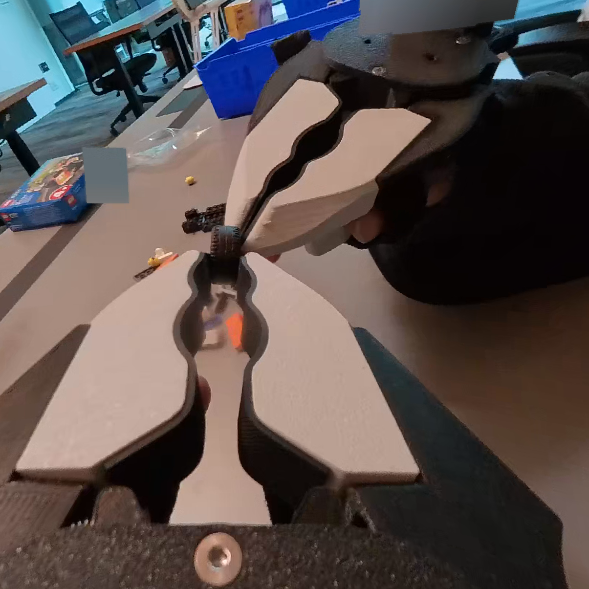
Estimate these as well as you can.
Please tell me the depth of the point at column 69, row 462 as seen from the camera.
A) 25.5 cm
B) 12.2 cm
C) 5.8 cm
C) 5.8 cm
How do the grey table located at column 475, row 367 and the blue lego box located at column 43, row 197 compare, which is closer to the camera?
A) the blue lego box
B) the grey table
B) the grey table
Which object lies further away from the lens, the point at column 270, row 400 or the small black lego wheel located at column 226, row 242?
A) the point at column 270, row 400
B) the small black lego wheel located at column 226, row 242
B) the small black lego wheel located at column 226, row 242
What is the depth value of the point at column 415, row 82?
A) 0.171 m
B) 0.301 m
A) 0.171 m
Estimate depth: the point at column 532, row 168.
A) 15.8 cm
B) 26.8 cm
B) 26.8 cm
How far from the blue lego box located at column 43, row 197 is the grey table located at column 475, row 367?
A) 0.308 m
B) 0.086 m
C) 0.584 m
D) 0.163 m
C) 0.584 m
